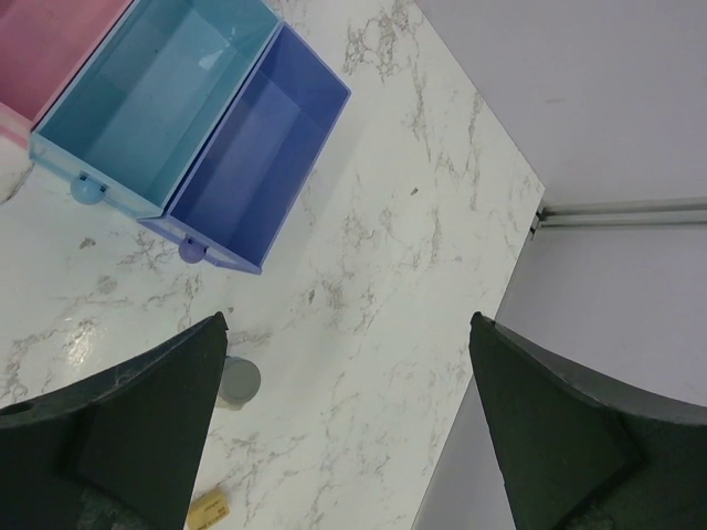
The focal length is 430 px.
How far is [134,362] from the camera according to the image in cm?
10.1

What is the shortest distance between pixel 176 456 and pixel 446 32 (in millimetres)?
525

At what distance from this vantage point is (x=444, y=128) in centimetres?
51.7

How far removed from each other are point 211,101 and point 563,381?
0.32 meters

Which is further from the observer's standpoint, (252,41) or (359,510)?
(359,510)

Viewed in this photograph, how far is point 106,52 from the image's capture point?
297 mm

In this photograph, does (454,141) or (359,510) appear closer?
(359,510)

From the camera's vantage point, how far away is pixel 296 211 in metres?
0.40

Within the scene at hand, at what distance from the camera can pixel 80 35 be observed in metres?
0.29

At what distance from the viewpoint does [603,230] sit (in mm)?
631

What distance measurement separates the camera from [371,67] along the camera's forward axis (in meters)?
0.45

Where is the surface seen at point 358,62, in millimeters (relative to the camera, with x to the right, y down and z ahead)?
(7, -207, 436)

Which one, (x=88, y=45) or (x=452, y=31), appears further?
(x=452, y=31)

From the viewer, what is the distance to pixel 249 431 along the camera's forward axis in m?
0.38

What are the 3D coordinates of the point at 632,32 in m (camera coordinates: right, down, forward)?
(0.265, -0.220, 0.403)

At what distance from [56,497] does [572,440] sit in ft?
0.29

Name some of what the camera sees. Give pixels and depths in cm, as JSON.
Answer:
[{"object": "violet-blue bin", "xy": [260, 145], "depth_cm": 37.4}]

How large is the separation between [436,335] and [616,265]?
283mm
